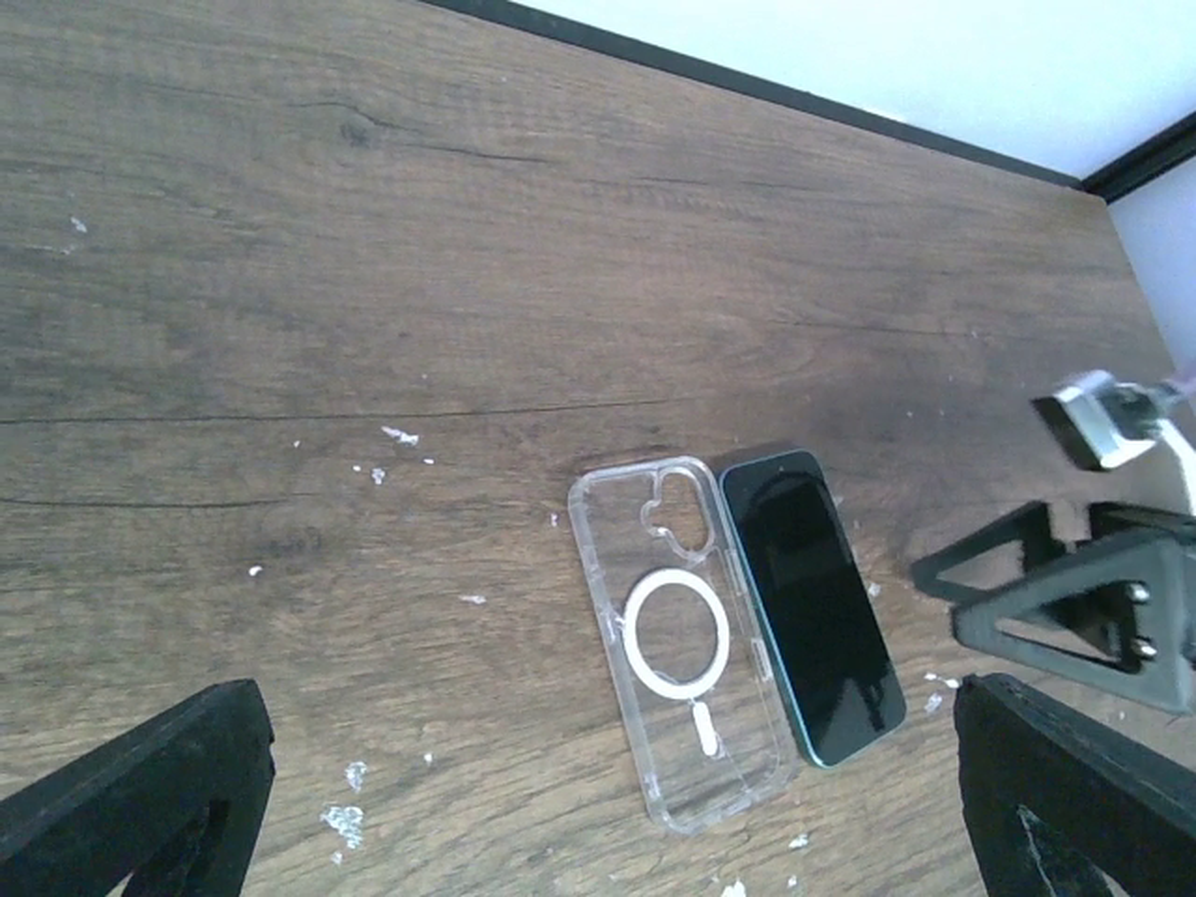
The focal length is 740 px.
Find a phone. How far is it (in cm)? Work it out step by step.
Pixel: (841, 690)
Opposite edges: (759, 457), (861, 748)
Size in pixels = √((861 − 759)² + (748 − 457)²) = 308 px
Physical size ≈ 14.7 cm
Depth = focal length × physical size / size in pixels = 740 × 14.7 / 308 = 35.3 cm
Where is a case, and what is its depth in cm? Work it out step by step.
Pixel: (707, 767)
Opposite edges: (638, 464), (731, 814)
Size in pixels = √((731 − 638)² + (814 − 464)²) = 362 px
Physical size ≈ 15.5 cm
Depth = focal length × physical size / size in pixels = 740 × 15.5 / 362 = 31.7 cm
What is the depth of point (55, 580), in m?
0.224
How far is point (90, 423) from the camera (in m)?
0.242
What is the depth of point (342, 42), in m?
0.342
